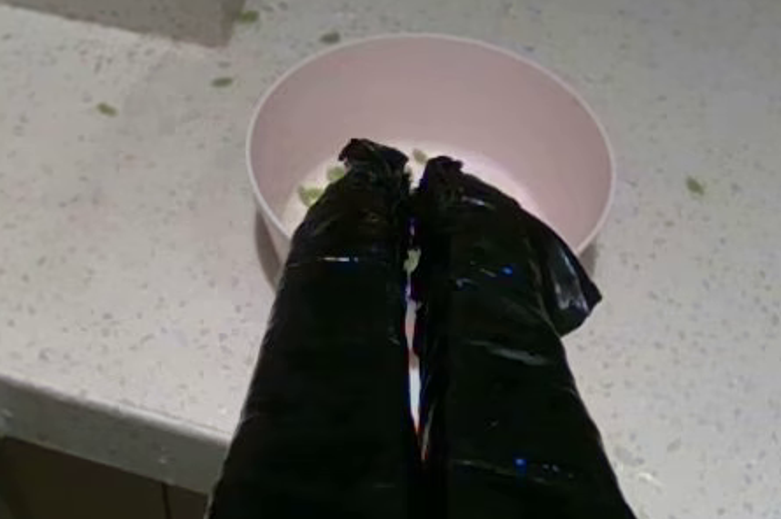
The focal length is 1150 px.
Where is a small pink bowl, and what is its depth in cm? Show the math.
Position in the image: (439, 95)
Edge pixels: (248, 146), (608, 143)
Apparent size = √((608 − 248)² + (146 − 143)²) = 360 px
Real size ≈ 12.2 cm
Distance from the camera = focal length × real size ÷ apparent size = 1150 × 12.2 ÷ 360 = 39.0 cm
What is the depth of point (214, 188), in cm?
42.1
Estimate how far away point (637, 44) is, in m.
0.48
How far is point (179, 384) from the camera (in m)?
0.37
